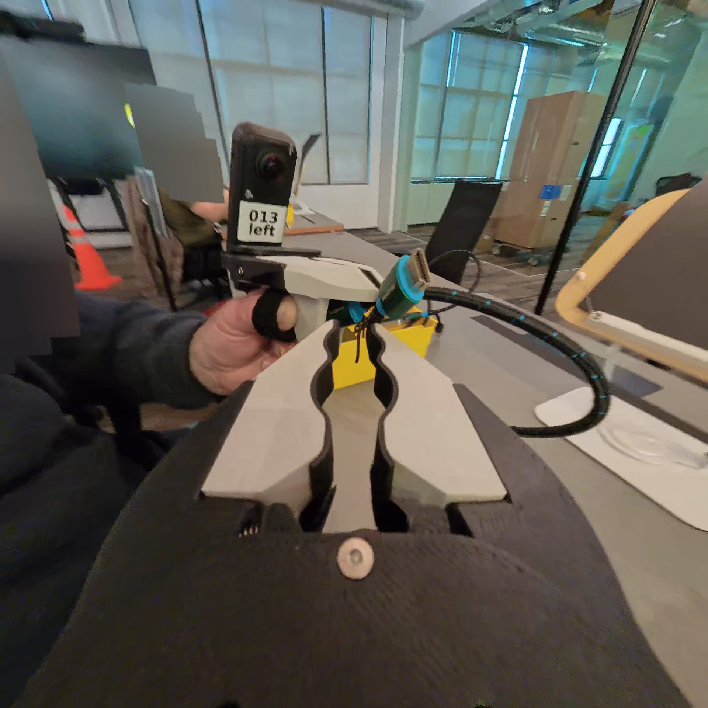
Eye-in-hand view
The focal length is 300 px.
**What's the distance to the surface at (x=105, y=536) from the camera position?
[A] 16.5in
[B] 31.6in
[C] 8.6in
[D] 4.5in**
[C]

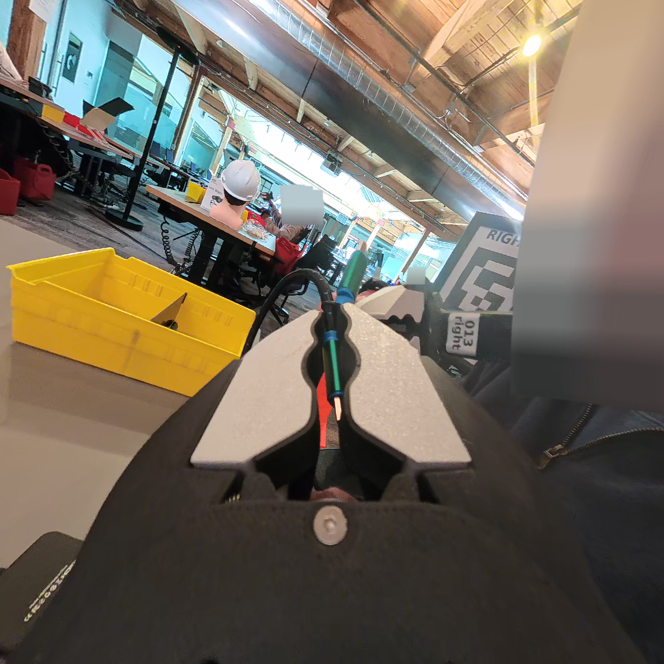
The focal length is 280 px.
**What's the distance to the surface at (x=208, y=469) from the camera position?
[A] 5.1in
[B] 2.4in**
[B]

